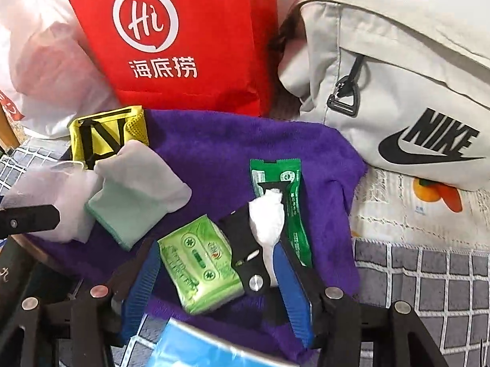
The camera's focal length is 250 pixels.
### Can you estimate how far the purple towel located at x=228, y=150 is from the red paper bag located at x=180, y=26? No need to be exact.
around 15 centimetres

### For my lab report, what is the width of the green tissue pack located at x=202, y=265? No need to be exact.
around 5 centimetres

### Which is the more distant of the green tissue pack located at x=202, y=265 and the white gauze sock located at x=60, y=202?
the white gauze sock

